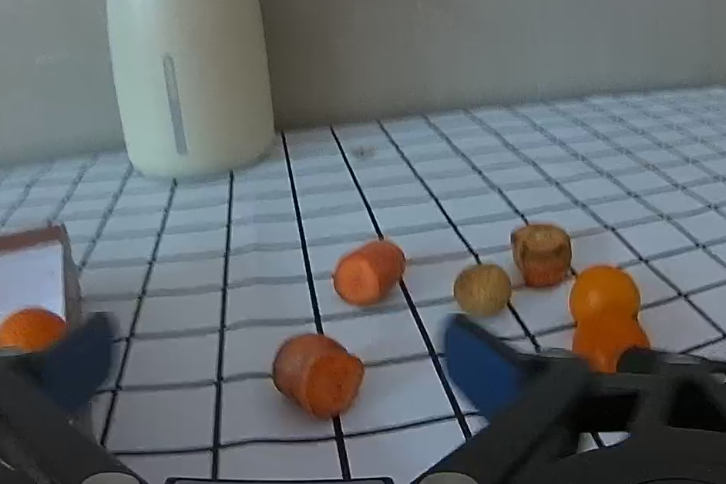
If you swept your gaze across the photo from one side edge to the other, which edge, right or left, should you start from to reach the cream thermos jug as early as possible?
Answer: left
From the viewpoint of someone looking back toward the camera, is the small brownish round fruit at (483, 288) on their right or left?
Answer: left
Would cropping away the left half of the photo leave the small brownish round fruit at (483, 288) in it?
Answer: yes
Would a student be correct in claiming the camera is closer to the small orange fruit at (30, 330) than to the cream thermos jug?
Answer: yes
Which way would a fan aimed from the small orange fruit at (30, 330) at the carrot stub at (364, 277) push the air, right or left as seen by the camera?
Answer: right
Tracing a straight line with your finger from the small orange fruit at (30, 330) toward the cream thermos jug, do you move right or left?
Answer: right
